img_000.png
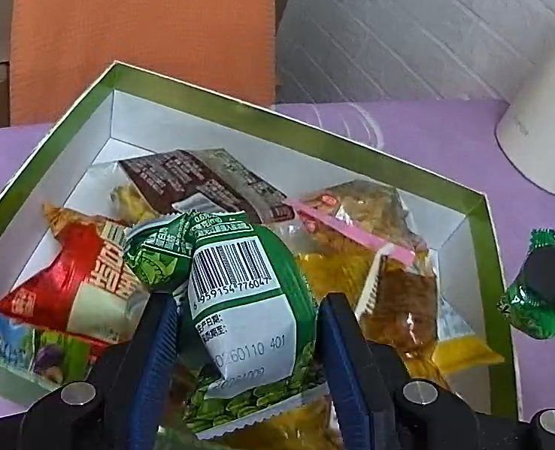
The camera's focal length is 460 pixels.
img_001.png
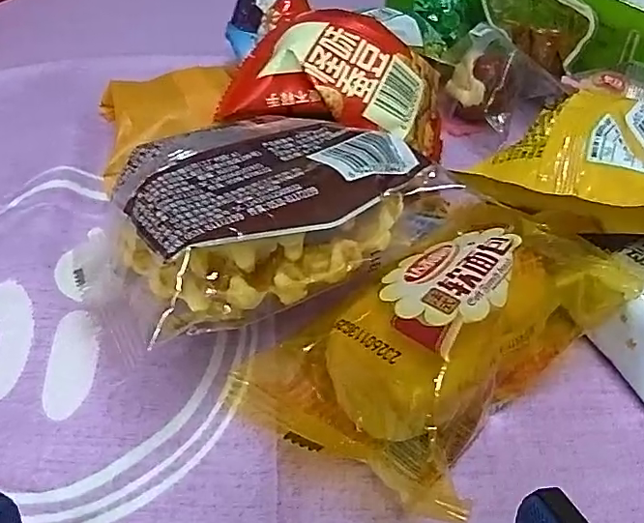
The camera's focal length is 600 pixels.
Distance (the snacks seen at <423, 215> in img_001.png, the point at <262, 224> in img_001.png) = 5 centimeters.
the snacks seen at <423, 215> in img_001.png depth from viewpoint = 17 centimeters.
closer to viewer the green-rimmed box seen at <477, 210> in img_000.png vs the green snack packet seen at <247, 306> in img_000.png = The green snack packet.
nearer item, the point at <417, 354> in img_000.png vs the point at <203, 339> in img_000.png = The point at <203, 339> in img_000.png.
